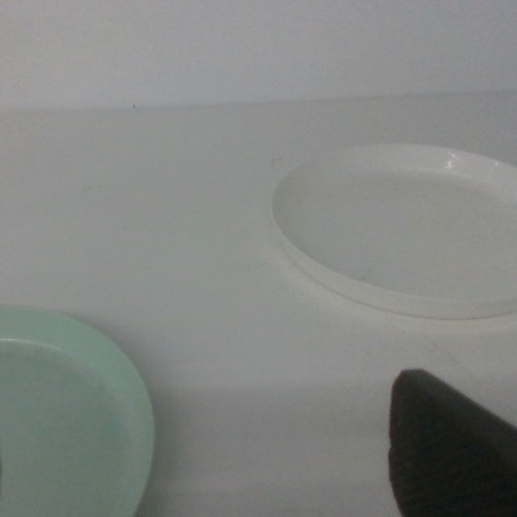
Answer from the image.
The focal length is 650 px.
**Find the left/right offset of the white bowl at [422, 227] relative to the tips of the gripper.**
For the white bowl at [422, 227]: 159 mm right.

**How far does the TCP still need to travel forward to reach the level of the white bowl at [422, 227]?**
Looks like 310 mm.

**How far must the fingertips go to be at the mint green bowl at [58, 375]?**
Around 223 mm, I'd say.

